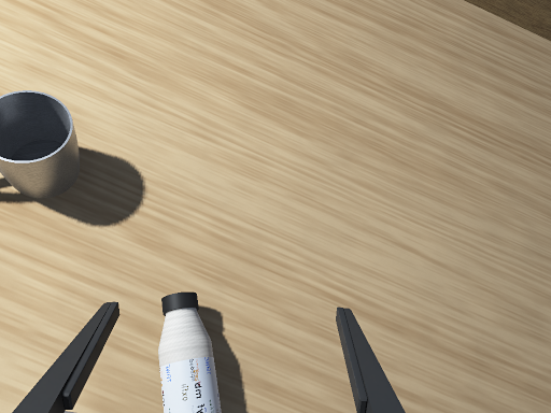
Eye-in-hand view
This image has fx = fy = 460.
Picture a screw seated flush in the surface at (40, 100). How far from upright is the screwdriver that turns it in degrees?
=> 89°
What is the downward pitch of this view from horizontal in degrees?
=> 61°
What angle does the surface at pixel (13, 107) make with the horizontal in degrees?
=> 89°
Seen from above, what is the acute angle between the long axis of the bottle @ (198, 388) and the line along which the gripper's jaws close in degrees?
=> 78°
